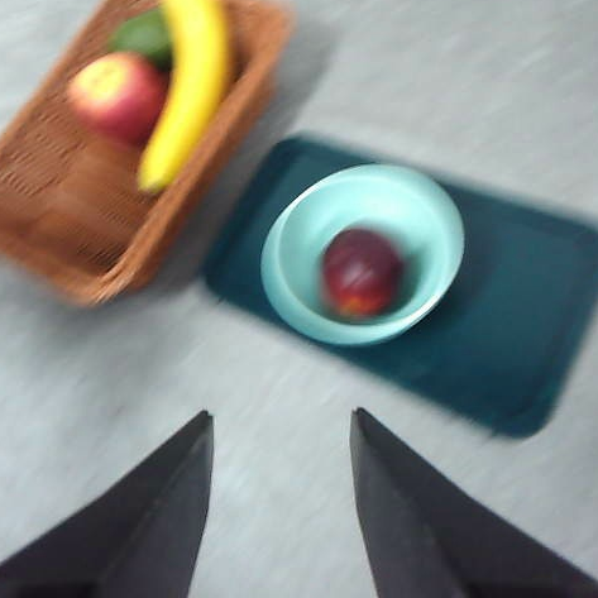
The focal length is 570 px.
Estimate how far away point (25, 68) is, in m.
0.615
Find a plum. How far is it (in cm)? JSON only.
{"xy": [359, 271], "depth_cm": 35.8}
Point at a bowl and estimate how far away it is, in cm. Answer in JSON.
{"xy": [421, 206], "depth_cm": 38.1}
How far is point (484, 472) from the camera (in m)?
0.345
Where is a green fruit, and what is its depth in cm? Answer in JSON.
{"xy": [144, 36], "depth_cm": 49.6}
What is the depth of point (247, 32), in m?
0.487
